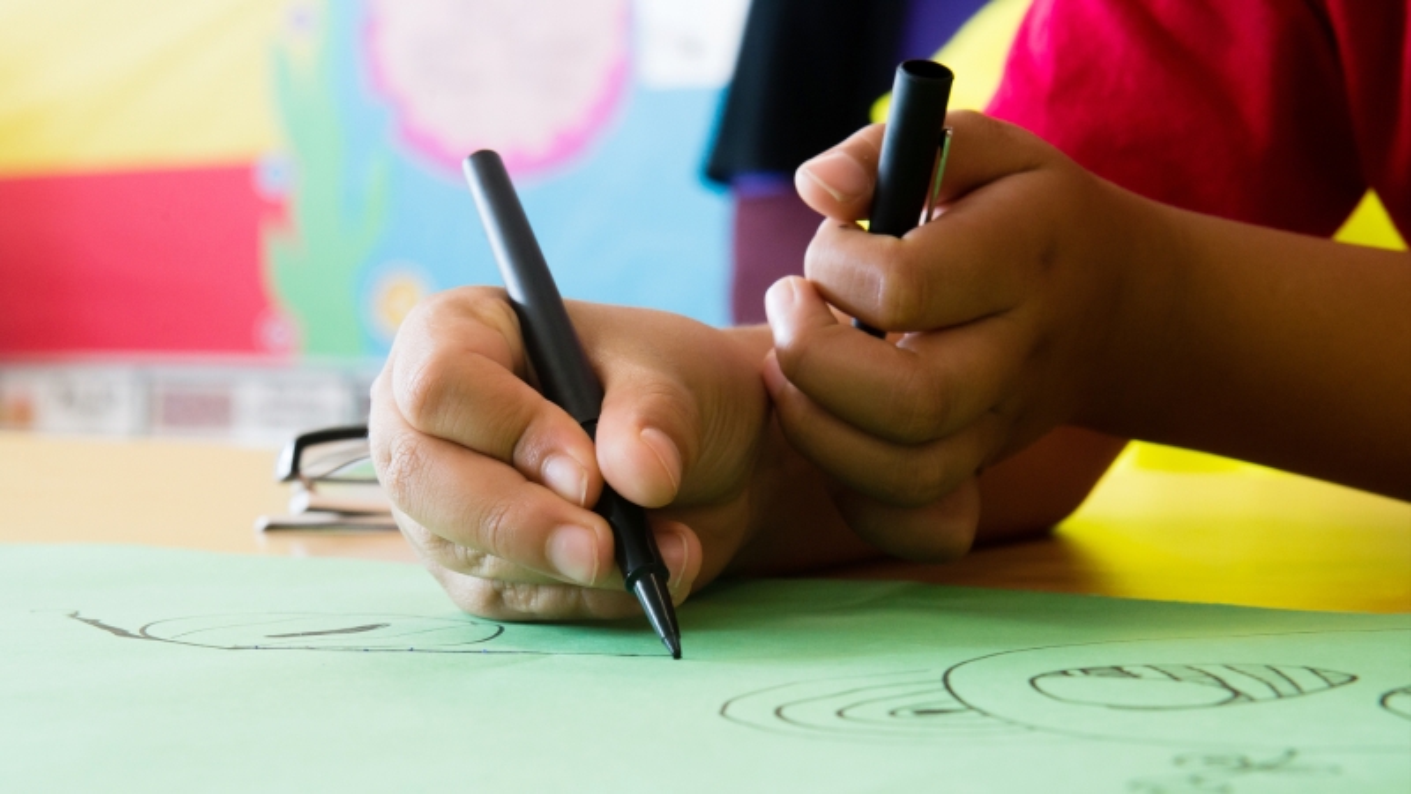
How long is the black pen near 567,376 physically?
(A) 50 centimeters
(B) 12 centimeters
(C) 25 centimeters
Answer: (B)
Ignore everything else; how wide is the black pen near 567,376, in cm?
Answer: 1 centimeter.
